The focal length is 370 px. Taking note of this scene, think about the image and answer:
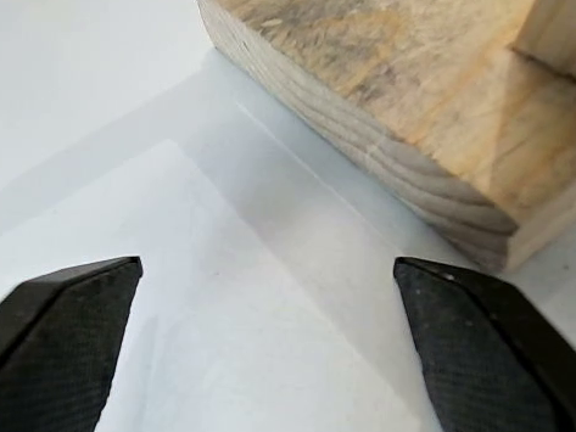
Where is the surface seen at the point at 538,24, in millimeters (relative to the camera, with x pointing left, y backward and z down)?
(-60, -96, -46)

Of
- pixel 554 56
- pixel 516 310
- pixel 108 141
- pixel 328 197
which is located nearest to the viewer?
pixel 516 310

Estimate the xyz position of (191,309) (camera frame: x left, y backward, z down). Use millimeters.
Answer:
(31, -113, 30)

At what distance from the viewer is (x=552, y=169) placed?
84 millimetres

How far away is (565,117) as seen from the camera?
0.295ft

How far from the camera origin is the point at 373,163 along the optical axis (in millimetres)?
119

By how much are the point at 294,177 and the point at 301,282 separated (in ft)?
0.134

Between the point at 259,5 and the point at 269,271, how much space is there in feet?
0.332

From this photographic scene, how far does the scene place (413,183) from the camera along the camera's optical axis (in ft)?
0.347

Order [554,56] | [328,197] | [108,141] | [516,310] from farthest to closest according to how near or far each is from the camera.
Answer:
[108,141] > [328,197] > [554,56] > [516,310]

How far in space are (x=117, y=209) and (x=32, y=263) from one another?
0.125ft

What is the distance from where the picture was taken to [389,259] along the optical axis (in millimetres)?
110

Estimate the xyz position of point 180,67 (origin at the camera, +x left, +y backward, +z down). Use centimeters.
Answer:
(5.2, -18.1, -7.2)

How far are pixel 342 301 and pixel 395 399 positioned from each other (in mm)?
28

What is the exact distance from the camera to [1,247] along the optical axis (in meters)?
0.142

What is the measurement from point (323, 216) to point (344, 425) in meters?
0.062

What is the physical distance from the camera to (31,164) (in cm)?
16.4

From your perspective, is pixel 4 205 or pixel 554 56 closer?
pixel 554 56

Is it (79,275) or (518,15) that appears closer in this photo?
(79,275)

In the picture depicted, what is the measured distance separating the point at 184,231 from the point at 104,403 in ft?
0.213

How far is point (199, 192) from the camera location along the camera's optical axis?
139 millimetres

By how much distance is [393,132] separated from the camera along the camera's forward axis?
0.324 ft

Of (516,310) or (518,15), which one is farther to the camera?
(518,15)
